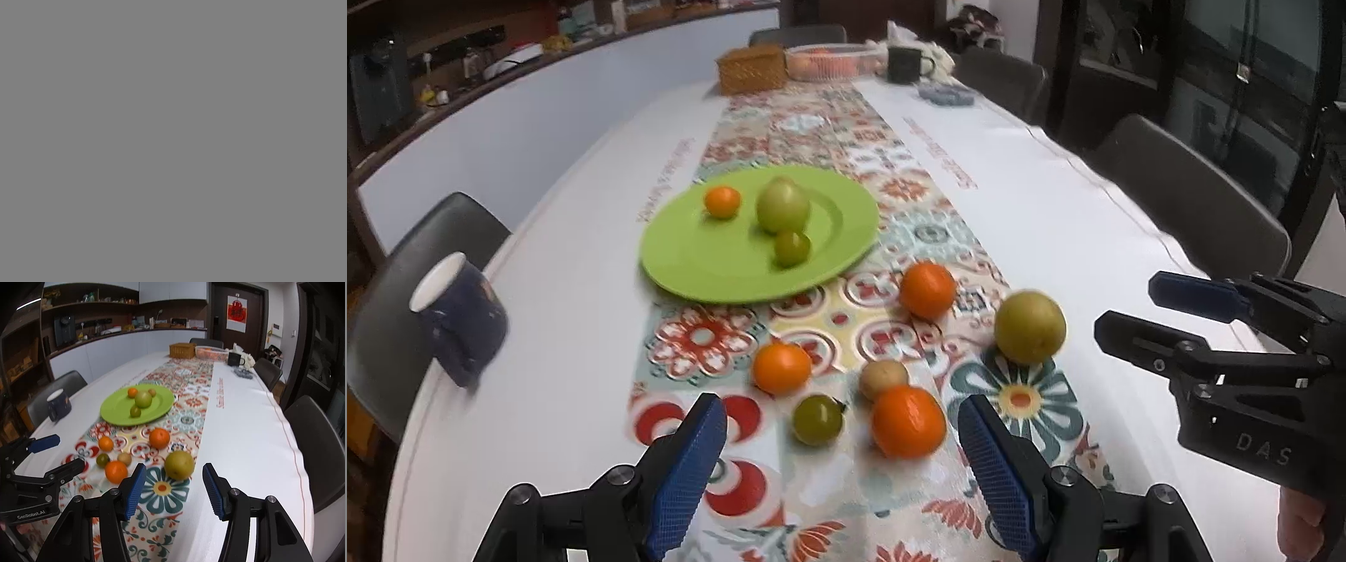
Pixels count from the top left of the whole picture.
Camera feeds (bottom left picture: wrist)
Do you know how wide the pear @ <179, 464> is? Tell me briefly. Looks like 0.047m.
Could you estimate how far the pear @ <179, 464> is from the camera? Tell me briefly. 0.187m, roughly.
